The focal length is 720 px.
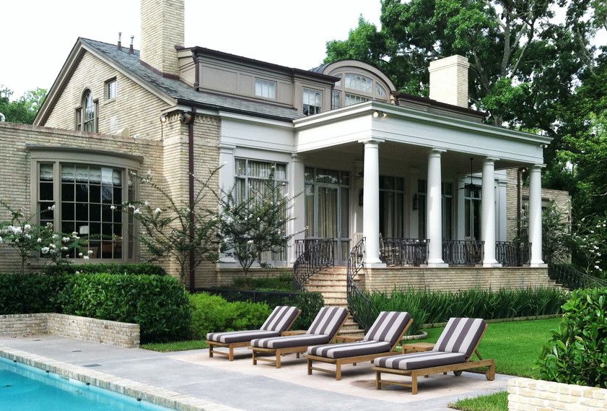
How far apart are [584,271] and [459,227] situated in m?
6.48

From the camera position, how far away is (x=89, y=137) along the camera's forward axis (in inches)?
761

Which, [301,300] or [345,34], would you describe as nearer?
[301,300]

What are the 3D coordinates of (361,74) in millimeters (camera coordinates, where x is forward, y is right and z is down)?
(26869, 2145, -4875)

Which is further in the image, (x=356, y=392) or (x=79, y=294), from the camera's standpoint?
(x=79, y=294)

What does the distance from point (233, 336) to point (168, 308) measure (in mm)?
2730

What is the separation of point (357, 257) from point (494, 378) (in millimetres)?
8971

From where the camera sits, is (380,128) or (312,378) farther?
(380,128)

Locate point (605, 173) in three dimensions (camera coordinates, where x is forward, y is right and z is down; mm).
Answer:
(32869, 13819, -1455)

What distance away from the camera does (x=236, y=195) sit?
20783mm

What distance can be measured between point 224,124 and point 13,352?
896 cm

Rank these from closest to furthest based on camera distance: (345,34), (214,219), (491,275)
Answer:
(214,219), (491,275), (345,34)

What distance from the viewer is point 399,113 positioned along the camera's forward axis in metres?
19.9

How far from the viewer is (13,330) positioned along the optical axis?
1709cm

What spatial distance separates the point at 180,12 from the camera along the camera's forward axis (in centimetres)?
2332

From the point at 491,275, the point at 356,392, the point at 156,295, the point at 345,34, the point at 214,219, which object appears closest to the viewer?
the point at 356,392

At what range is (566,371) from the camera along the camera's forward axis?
7.52 m

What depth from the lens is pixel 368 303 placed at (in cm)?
1676

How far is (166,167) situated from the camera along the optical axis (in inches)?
802

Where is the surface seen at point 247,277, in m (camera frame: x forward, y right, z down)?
(19.25, -1.50, 1.92)

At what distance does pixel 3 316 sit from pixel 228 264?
5.92 meters

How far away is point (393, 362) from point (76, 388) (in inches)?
191

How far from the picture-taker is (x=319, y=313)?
1358 centimetres
